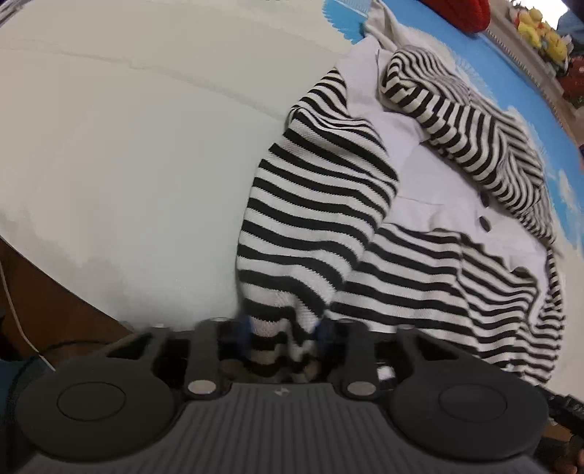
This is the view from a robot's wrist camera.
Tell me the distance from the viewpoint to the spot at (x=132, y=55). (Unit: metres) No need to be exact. Depth: 0.19 m.
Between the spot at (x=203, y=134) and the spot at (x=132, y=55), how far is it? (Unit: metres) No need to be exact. That's roughly 0.14 m.
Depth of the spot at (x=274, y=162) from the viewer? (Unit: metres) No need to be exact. Looks like 0.19 m.
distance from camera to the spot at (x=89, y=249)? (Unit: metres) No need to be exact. About 0.15 m.
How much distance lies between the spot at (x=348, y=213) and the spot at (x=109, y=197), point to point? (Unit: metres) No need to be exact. Roughly 0.17 m.
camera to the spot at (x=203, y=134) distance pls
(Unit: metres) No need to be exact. 0.19 m from the camera.
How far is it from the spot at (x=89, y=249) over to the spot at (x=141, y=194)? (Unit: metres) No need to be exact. I get 0.05 m.
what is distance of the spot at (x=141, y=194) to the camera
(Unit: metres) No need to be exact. I'd estimate 0.17 m.
